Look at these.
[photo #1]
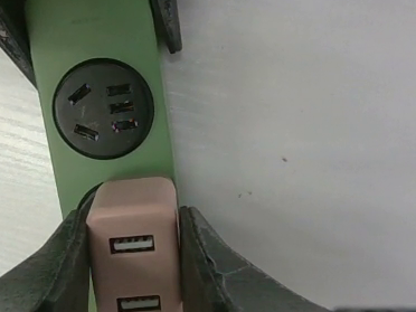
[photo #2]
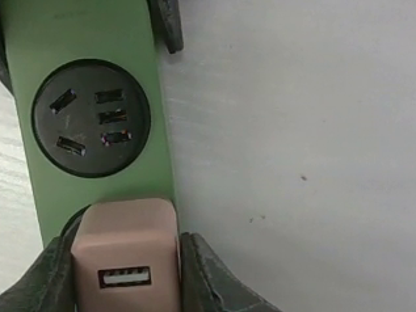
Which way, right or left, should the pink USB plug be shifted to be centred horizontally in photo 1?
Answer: Right
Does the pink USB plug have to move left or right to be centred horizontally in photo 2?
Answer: Right
